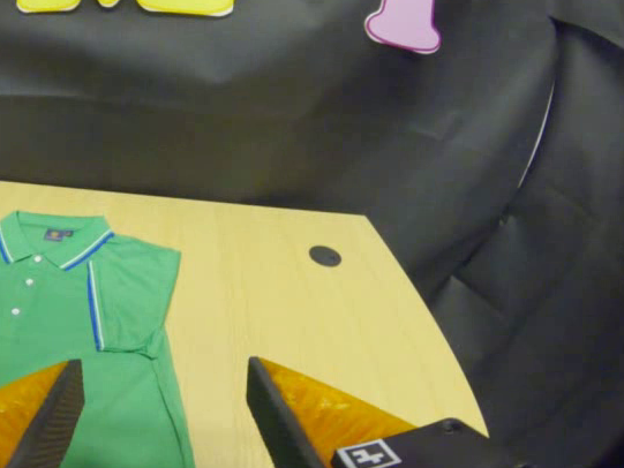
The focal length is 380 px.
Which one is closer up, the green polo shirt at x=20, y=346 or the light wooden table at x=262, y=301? I'd say the green polo shirt.
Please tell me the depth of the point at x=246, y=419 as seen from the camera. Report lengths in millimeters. Around 315 millimeters.
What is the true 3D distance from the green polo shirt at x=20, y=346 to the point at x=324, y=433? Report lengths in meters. Somewhere around 0.35 meters.
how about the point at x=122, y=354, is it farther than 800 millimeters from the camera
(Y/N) N
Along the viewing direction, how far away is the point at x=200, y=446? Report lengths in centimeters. Estimated at 27 centimeters.
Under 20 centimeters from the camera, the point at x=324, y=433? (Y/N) Y
